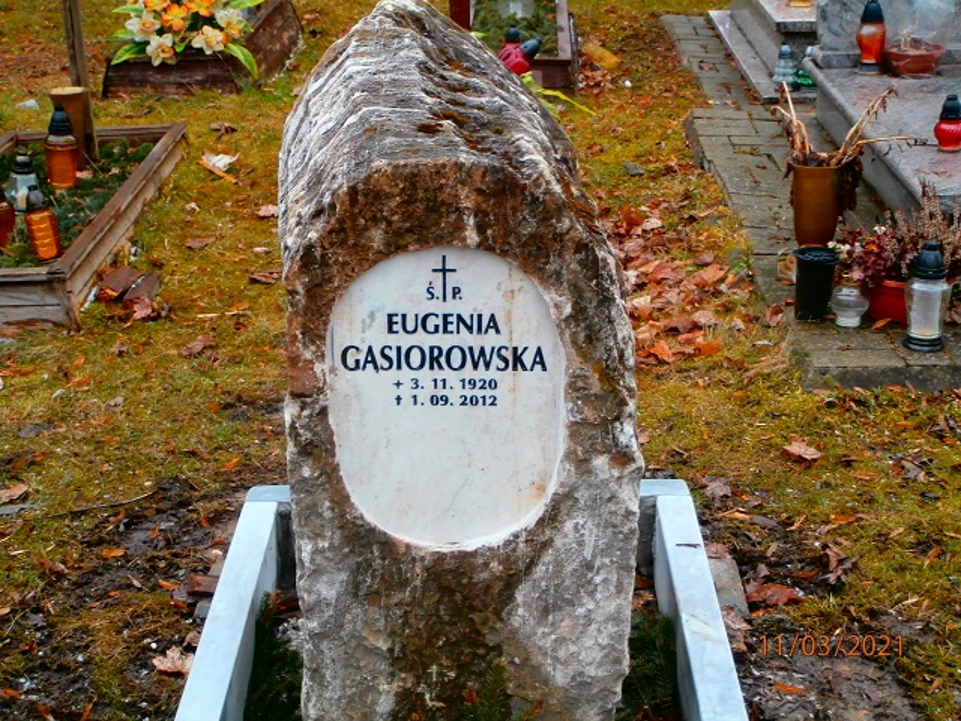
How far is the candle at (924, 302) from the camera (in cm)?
351.1
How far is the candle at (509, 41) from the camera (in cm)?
665.0
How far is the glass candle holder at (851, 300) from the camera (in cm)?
351.5
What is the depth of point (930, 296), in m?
3.46
